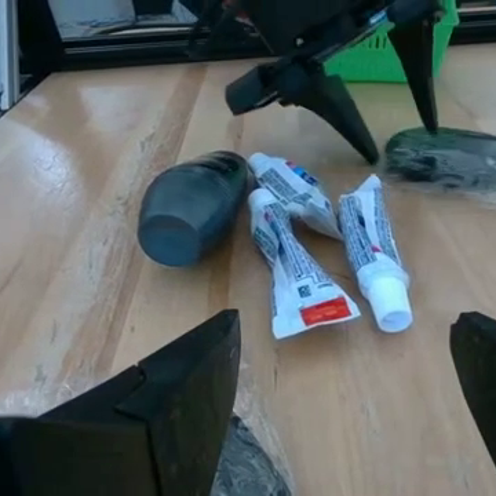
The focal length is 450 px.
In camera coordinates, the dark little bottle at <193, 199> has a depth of 214 mm.
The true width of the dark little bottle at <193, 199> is 43 mm.
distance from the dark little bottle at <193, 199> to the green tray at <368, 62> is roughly 272 mm
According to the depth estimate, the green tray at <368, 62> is 411 mm from the camera.
